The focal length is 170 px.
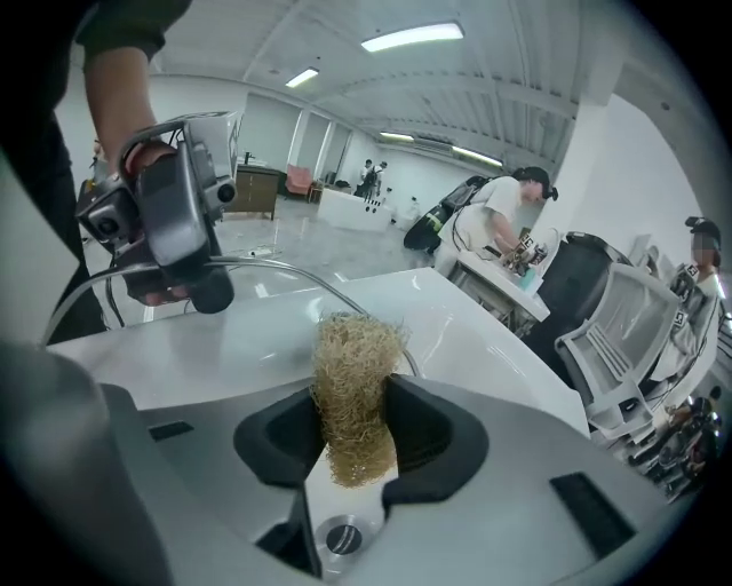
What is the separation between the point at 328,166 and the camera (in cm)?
506.5

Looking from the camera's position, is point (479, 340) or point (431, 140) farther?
point (431, 140)

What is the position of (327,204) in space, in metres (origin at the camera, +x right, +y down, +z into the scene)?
(-0.673, -1.649, 3.165)

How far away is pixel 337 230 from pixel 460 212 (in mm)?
2531

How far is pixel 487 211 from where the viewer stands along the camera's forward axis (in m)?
0.876

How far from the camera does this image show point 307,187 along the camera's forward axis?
3927 millimetres

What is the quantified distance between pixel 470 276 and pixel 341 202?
9.428ft

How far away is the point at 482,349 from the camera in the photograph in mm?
198

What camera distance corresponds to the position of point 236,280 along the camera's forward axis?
1.321 m

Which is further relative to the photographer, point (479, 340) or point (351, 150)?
point (351, 150)

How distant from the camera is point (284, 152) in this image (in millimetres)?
3995

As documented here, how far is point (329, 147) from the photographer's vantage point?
4.620 m

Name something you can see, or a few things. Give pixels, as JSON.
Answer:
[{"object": "straw-coloured scrubber", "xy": [357, 357]}]

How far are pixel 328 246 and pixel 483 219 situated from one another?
6.643ft

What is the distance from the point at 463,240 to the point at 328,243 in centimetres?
200.1

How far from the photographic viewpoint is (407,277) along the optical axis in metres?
0.272

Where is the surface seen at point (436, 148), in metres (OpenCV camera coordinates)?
(2.074, -3.912, 3.825)

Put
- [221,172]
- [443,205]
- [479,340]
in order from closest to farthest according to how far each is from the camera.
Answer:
1. [221,172]
2. [479,340]
3. [443,205]
